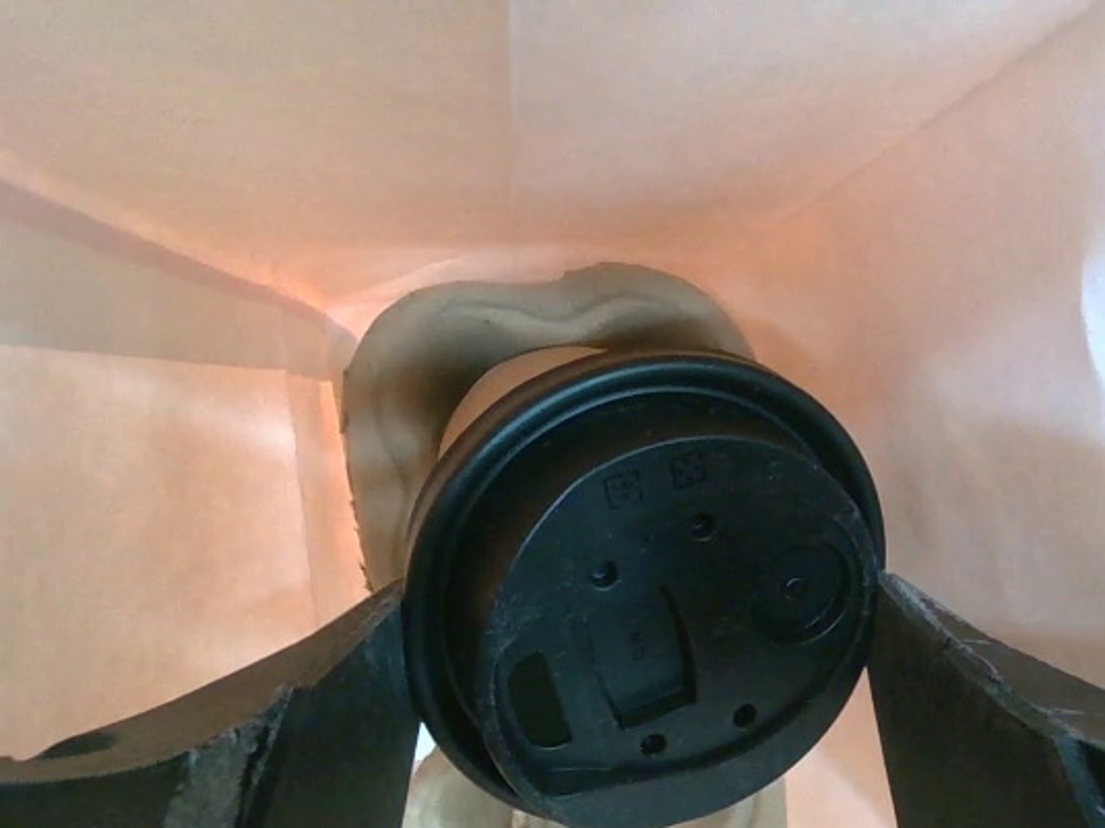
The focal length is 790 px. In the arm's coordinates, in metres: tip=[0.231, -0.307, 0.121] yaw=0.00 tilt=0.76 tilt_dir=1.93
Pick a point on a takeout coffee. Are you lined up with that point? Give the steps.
Takeout coffee: at (645, 595)
Going straight down, the gripper lands at: (654, 590)
Gap right in the image ≈ 0.008 m
Gap up in the image ≈ 0.008 m
Image right, in the arm's axes = (cos(yaw), sin(yaw)) = (cos(0.00), sin(0.00)) = (1.000, 0.000)
Image up, in the arm's axes = (-sin(yaw), cos(yaw)) = (0.000, 1.000)
Move = gap right * image right + gap up * image up = 0.008 * (1.000, 0.000) + 0.008 * (0.000, 1.000) = (0.008, 0.008) m
New position = tip + move = (0.231, -0.307) + (0.008, 0.008) = (0.239, -0.299) m
Distance to move = sqrt(0.008^2 + 0.008^2) = 0.011 m
Lined up (within 0.02 m)? 0.011 < 0.02, so yes
